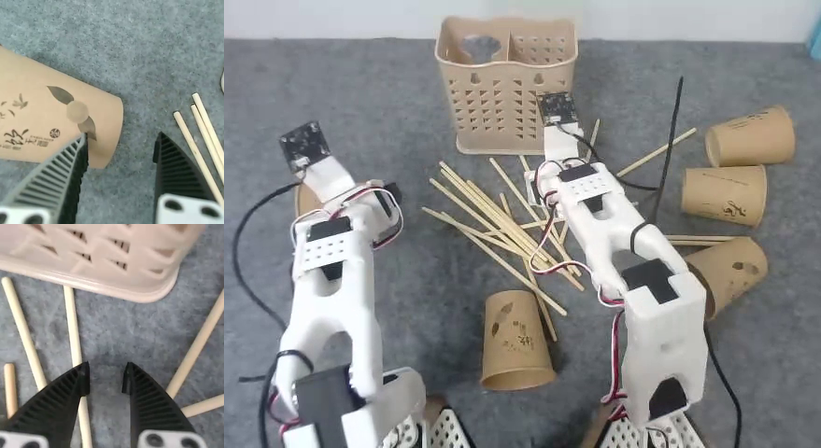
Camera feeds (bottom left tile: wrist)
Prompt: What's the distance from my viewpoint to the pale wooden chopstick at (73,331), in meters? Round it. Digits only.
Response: 0.13

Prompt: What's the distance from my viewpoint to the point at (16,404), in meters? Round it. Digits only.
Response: 0.13

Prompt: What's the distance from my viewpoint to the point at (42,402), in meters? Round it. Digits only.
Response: 0.09

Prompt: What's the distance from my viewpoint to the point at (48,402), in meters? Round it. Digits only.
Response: 0.09

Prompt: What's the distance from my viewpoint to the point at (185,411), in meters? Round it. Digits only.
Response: 0.12

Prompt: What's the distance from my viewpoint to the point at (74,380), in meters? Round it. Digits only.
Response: 0.11

